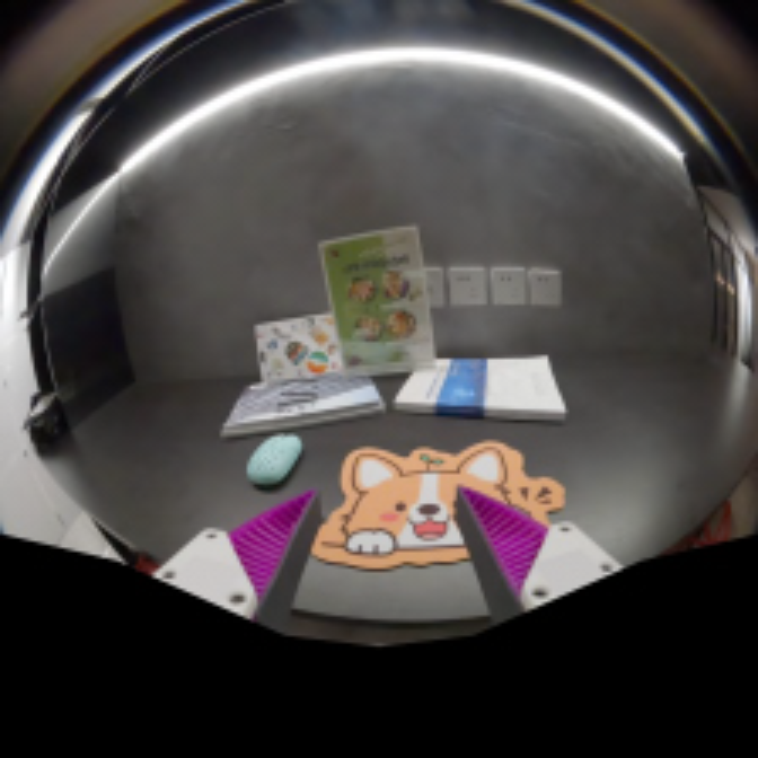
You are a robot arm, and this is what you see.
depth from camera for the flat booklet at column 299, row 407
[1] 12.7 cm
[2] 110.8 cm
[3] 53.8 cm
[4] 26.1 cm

[3] 53.8 cm

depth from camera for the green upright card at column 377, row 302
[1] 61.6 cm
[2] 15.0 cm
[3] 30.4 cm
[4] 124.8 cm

[1] 61.6 cm

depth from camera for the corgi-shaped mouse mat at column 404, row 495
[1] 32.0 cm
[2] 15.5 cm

[1] 32.0 cm

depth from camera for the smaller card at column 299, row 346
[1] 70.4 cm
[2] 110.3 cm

[1] 70.4 cm

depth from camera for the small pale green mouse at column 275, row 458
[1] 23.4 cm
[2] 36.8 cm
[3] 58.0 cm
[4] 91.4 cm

[2] 36.8 cm

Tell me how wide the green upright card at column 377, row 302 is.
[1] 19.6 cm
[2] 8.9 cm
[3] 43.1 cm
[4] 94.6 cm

[1] 19.6 cm

